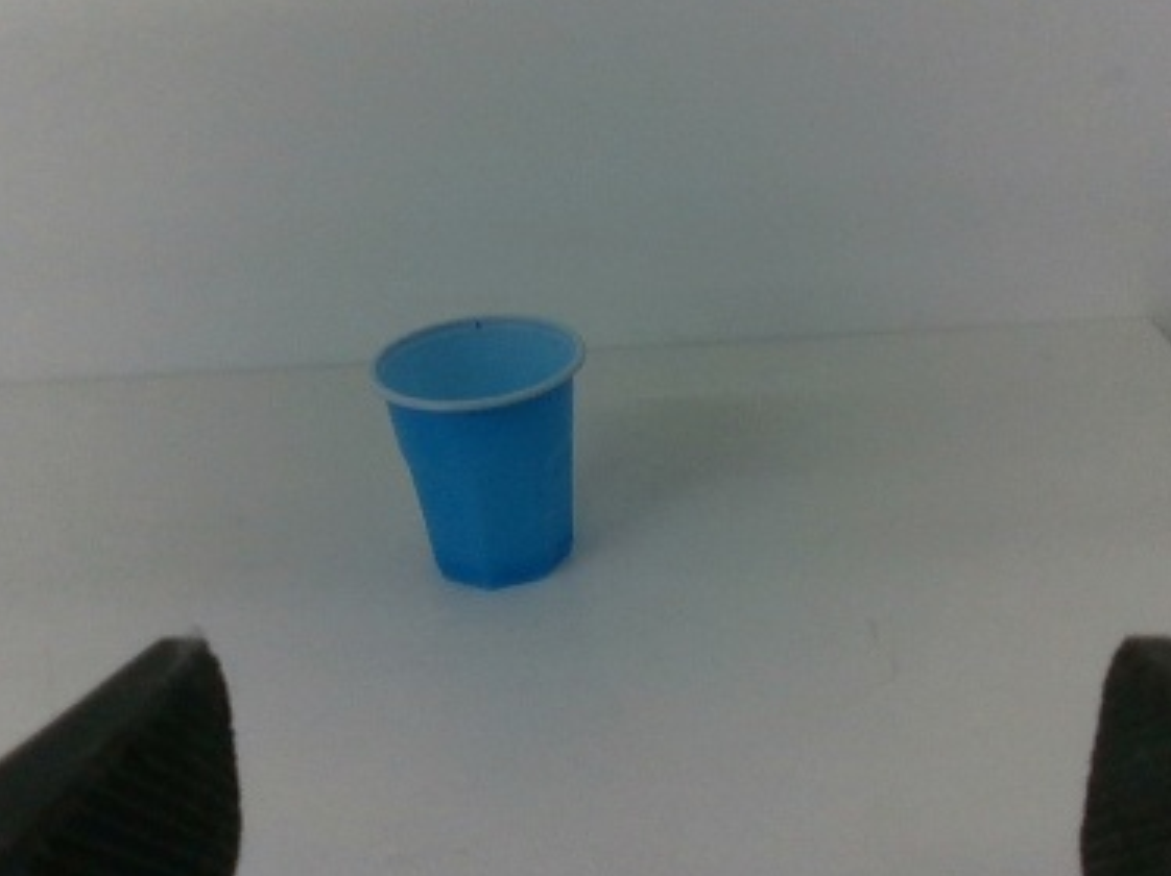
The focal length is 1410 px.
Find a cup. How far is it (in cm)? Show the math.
Location: (486, 530)
Edges: (479, 317), (479, 586)
Span in pixels = 586 - 317 = 269 px
Physical span ~ 9.4 cm
Depth = focal length * physical span / span in pixels = 1410 * 9.4 / 269 = 49.3 cm
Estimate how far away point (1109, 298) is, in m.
0.642
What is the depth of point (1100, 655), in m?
0.424
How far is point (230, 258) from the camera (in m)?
0.649
